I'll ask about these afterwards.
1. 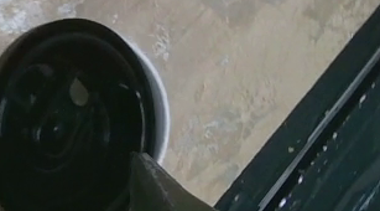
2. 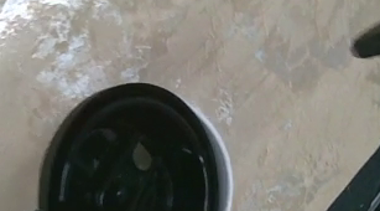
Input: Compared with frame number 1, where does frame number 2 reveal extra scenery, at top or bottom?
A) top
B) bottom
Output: A
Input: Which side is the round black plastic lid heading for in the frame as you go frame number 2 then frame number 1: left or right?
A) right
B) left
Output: B
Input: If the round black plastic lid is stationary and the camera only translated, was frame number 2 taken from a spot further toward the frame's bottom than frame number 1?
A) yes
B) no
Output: B
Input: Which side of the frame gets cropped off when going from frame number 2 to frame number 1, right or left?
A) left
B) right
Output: A
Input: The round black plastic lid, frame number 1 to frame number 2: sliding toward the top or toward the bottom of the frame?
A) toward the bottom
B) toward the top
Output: A
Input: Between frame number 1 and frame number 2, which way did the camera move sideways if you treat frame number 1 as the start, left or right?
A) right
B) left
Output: B
